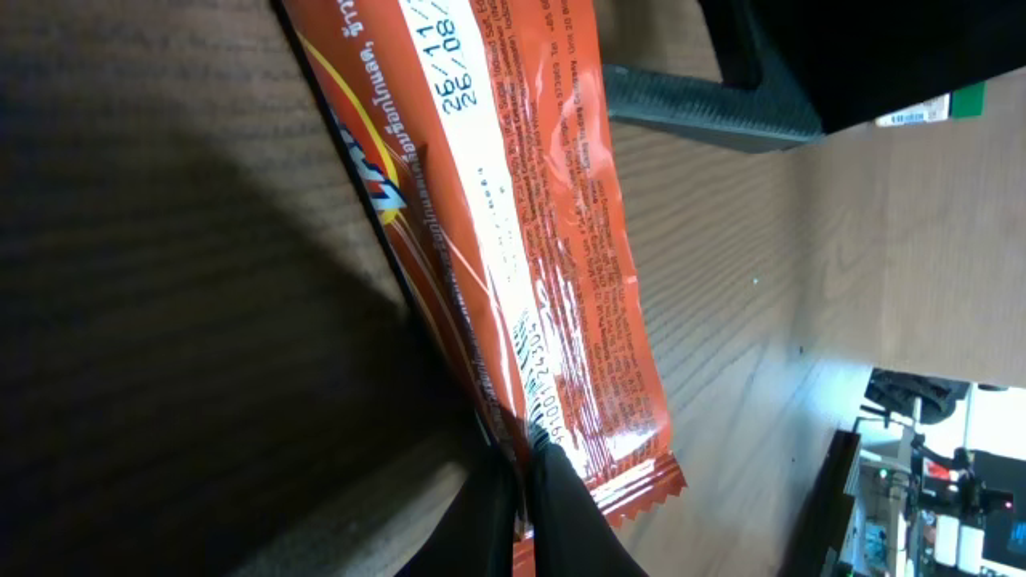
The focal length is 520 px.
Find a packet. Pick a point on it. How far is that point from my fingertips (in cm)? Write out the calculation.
Where the fingertips would meet: at (511, 473), depth ≈ 9.5 cm
Packet: at (460, 79), depth ≈ 7.2 cm
Ahead = object depth - fingertip depth = 7.2 - 9.5 = -2.3 cm
Right of the fingertips ≈ -0.7 cm
Down from the fingertips ≈ -6.3 cm
Straight-line distance = √(ahead² + right² + down²) = √((-2.3)² + (-0.7)² + (-6.3)²) = 6.7 cm
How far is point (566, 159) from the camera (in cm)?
8.8
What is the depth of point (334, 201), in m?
0.080
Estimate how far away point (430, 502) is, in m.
0.101
